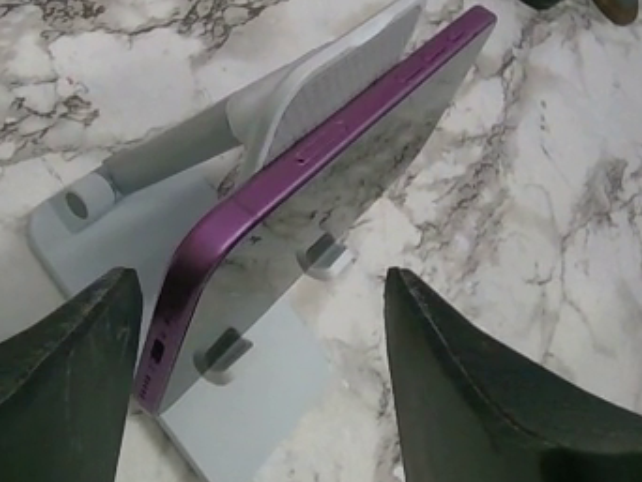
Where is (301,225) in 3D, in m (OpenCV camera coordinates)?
(-0.005, -0.004, 0.172)

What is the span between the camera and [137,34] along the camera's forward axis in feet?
0.88

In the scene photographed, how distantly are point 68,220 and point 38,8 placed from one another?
0.08 m

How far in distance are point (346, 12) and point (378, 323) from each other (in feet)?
0.50

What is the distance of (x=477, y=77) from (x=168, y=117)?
0.22 meters

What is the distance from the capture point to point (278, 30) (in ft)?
1.05

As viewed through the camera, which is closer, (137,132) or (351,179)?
(351,179)

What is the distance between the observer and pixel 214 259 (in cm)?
13.4

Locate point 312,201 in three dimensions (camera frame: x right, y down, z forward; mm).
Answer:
(-2, -9, 165)

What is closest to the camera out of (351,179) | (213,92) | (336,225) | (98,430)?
(98,430)

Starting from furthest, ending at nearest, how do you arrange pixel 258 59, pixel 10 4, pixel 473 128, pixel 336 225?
pixel 473 128 → pixel 258 59 → pixel 10 4 → pixel 336 225

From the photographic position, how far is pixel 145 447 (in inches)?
9.05

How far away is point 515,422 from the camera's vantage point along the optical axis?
0.07 metres

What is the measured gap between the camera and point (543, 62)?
481mm

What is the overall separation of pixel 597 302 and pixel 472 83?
5.92 inches

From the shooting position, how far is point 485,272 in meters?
0.37

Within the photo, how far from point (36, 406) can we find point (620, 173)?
0.49 meters

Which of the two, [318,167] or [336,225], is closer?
[318,167]

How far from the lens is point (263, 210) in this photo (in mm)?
140

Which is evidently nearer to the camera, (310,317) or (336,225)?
(336,225)

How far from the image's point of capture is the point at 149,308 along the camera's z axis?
0.771ft

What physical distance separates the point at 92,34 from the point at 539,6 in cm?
34.3

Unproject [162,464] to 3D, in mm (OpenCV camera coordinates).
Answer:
(-50, 69, 232)
